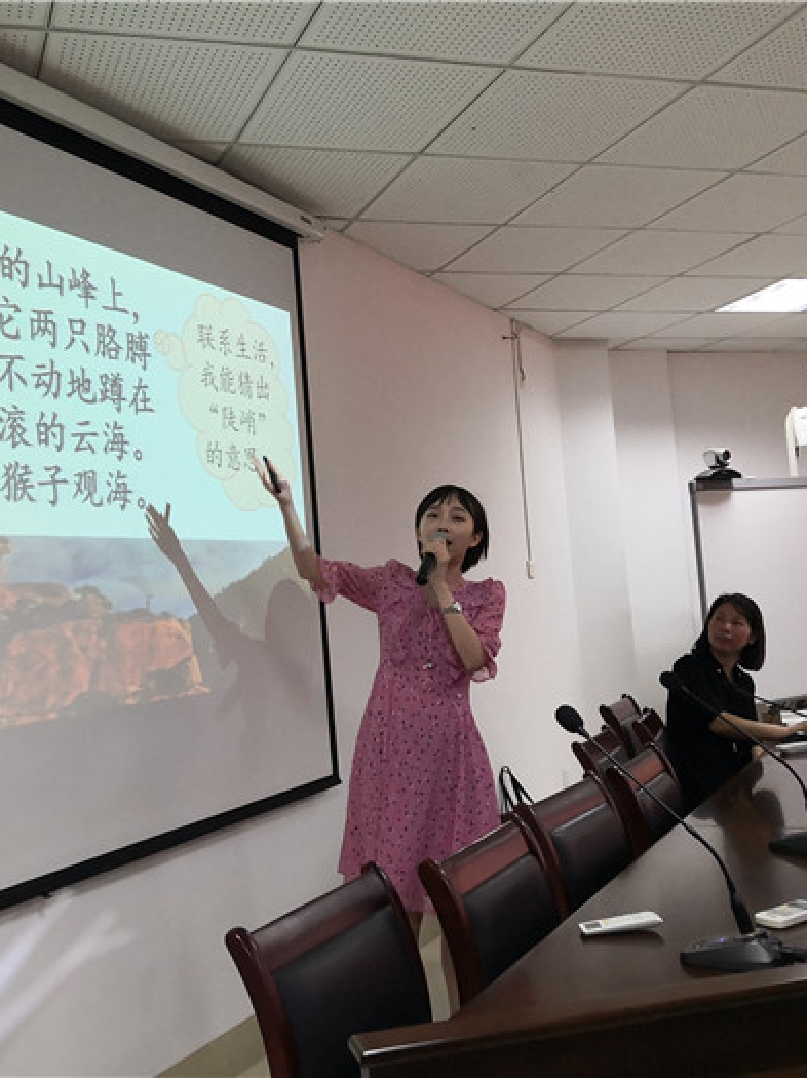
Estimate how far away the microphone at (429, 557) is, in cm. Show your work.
Opposite edges: (438, 533), (422, 587)
Actual size across the view ~ 13.9 cm
Size in the image = sqrt((438 - 422)**2 + (587 - 533)**2) = 56 px
Focal length ~ 1120 px
Depth = focal length * actual size / size in the image = 1120 * 13.9 / 56 = 278.0 cm
